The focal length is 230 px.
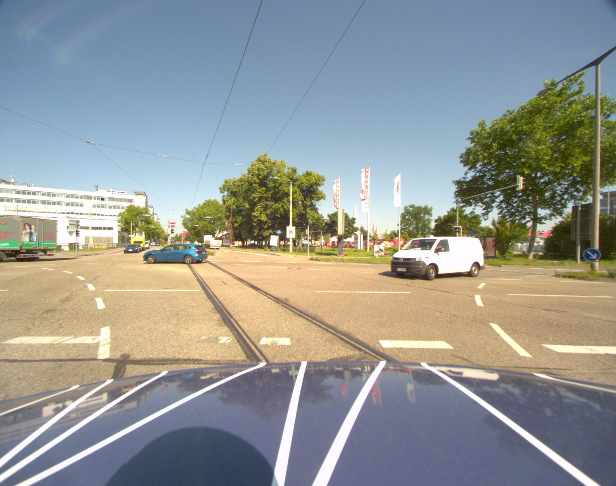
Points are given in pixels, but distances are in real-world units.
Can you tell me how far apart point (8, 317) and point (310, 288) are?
7.79 meters

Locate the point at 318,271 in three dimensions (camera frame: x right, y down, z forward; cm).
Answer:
(63, 174, 1411)

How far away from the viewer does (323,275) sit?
12.4 metres

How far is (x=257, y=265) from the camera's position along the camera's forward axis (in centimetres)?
1671

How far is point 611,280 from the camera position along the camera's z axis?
33.3 ft

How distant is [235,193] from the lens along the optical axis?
72.7 m

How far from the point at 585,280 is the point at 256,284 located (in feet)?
47.4

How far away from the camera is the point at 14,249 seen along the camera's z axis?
18.0m

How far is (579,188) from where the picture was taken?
64.1 ft

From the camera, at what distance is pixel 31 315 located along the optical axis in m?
5.21

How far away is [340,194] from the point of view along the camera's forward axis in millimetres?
37013

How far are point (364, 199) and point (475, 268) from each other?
21.5 metres

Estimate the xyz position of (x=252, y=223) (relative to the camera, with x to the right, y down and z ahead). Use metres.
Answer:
(-14.11, -4.94, 58.55)

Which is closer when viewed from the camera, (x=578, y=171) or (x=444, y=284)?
(x=444, y=284)

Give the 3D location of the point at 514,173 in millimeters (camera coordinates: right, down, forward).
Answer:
(18938, -6382, 21784)

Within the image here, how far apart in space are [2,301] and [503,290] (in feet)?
54.0

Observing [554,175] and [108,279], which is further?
[554,175]

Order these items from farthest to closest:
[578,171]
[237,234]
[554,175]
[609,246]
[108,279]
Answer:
[237,234], [609,246], [554,175], [578,171], [108,279]

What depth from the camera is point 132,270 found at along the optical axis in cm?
1341

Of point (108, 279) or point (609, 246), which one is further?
point (609, 246)

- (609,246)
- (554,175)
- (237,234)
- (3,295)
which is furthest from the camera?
(237,234)

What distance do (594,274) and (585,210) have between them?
24.2 ft

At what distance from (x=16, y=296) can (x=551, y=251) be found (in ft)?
137
